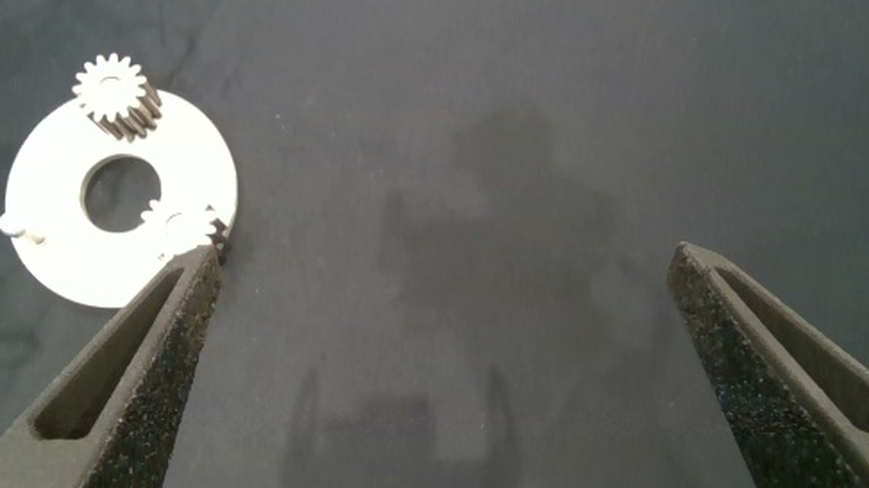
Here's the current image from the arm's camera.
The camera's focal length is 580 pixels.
Vertical direction of the gear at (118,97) from the white disc in the frame: up
For the gear to be centred across the width of the image, it must move to the right.
The direction the white disc must move sideways to be horizontally centred in the image is right.
